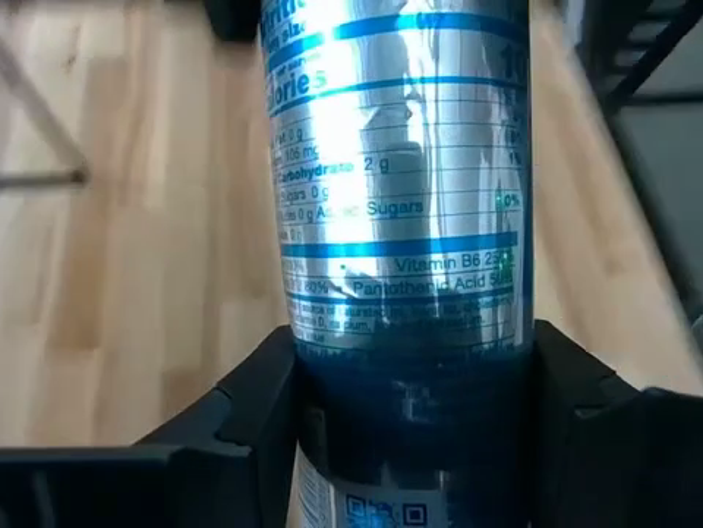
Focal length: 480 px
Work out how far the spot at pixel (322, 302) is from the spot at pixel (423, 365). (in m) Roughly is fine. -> about 0.02 metres
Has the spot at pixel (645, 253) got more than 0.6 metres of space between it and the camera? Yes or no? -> no
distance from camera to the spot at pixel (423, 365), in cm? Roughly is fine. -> about 8 centimetres
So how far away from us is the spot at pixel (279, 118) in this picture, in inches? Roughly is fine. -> about 3 inches
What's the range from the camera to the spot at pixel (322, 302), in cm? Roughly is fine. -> about 8 centimetres
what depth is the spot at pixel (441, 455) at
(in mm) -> about 78 millimetres
